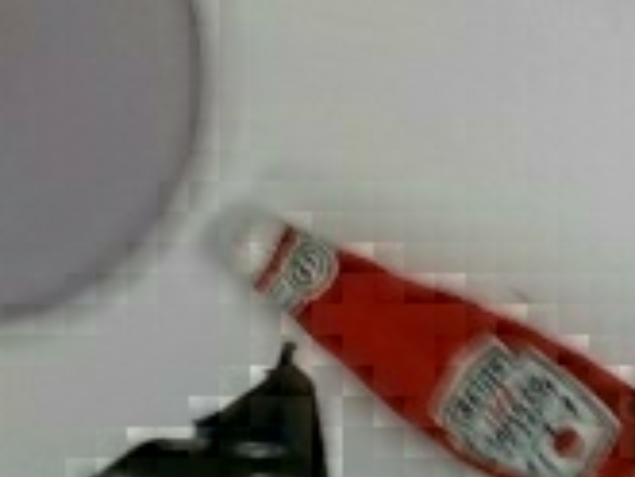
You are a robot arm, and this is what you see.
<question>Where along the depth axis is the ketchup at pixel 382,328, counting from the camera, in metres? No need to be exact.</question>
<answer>0.54 metres</answer>
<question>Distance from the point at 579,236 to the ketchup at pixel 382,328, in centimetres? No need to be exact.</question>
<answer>11 centimetres</answer>
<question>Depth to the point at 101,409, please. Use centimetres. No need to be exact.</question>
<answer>56 centimetres</answer>
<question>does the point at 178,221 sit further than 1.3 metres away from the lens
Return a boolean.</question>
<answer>false</answer>
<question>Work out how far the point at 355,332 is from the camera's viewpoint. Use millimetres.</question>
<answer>545 millimetres</answer>
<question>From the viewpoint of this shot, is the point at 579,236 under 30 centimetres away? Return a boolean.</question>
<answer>false</answer>
